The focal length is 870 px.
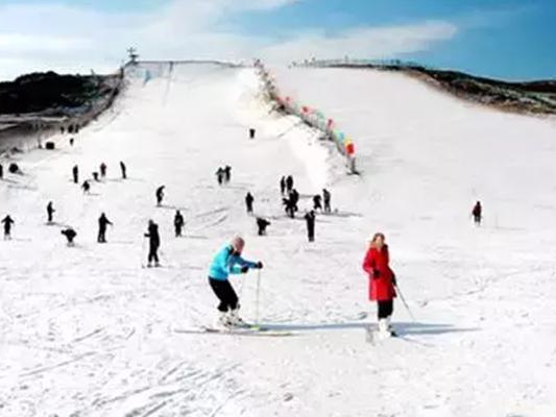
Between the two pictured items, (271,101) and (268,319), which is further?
(271,101)

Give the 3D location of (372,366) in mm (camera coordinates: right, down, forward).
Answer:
(1198, 1994, 10986)

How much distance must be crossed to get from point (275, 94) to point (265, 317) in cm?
6353

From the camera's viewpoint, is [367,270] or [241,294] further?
[241,294]

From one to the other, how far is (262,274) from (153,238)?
3.89m

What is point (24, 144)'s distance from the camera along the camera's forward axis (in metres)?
63.0

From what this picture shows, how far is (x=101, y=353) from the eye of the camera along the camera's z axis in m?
11.8

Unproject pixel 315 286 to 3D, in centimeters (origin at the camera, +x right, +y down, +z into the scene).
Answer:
(80, 165, 1849)

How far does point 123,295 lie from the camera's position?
17.1m

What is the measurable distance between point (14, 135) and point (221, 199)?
37.0m

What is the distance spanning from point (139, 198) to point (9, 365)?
2875 cm

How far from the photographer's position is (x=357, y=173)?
141 ft

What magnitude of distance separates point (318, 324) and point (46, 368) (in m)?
4.60

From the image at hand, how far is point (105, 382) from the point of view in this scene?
10.4 m

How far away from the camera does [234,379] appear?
411 inches

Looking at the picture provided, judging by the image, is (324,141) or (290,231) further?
(324,141)

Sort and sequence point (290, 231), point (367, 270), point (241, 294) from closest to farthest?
1. point (367, 270)
2. point (241, 294)
3. point (290, 231)

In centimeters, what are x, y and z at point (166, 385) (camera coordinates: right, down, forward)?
(-131, 207, 1019)

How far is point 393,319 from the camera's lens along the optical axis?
14.1 metres

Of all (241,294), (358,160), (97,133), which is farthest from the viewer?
(97,133)

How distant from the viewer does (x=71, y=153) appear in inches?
2204

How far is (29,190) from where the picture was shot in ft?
140

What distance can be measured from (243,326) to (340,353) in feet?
7.32
